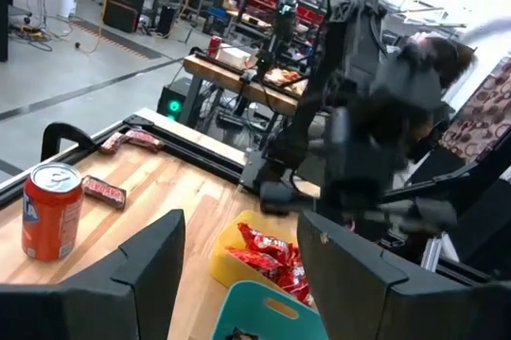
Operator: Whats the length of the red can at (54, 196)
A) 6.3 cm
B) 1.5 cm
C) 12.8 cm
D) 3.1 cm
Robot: C
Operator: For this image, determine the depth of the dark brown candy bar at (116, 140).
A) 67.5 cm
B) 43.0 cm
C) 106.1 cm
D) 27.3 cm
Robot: A
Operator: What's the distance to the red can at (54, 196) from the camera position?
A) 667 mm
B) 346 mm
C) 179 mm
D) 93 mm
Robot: B
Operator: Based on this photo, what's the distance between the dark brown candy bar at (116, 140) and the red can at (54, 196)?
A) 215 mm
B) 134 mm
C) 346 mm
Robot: C
